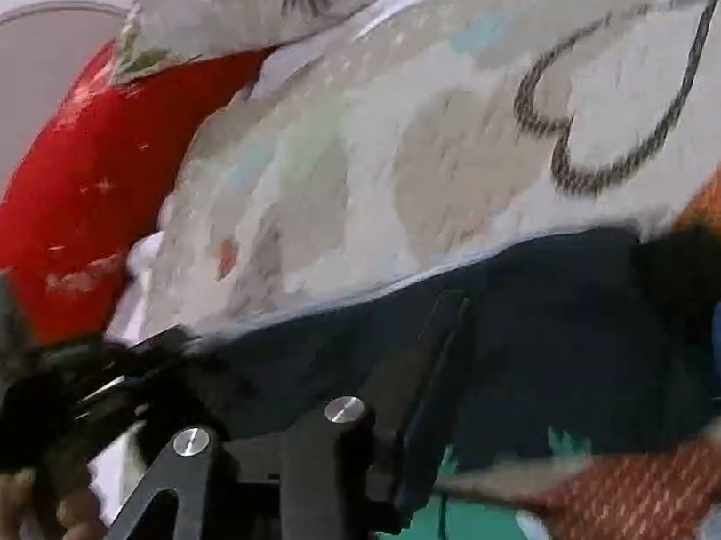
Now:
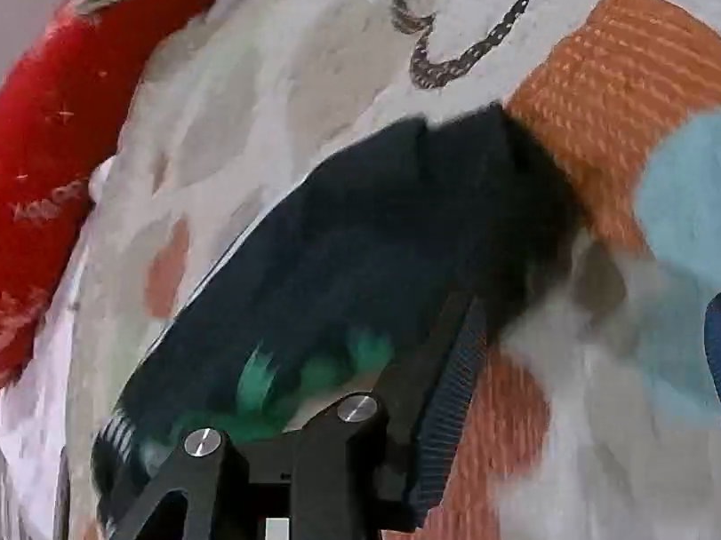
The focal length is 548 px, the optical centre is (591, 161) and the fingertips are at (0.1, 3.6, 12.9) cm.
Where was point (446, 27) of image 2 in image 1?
[587, 133]
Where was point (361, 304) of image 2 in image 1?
[559, 404]
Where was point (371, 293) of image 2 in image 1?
[570, 395]
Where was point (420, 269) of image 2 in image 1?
[625, 372]
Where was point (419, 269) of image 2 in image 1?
[624, 372]
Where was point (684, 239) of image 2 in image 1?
out of view
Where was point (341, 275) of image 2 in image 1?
[533, 378]
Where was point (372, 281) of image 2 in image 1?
[572, 384]
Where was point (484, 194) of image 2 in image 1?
[690, 301]
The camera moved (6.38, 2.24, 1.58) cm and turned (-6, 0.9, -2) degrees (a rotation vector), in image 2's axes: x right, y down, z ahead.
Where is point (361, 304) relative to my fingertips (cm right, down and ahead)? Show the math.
Match in image 1: (559, 404)
Lens distortion: too large to triangulate
Estimated depth ≈ 16.1 cm
Right of the camera ≈ -7.4 cm
Down from the camera ≈ 4.6 cm
From the fingertips = (right, down, depth) − fingertips = (-7.4, 4.6, 16.1) − (0.1, 3.6, 12.9) = (-7.5, 1.0, 3.2) cm
Between the fingers? no
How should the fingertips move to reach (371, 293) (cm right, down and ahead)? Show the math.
Match in image 1: (570, 395)
Lens distortion: too large to triangulate
Estimated depth ≈ 16.0 cm
Right of the camera ≈ -7.0 cm
Down from the camera ≈ 4.2 cm
From the fingertips = (right, down, depth) − fingertips = (-7.0, 4.2, 16.0) − (0.1, 3.6, 12.9) = (-7.1, 0.6, 3.1) cm
Between the fingers? no
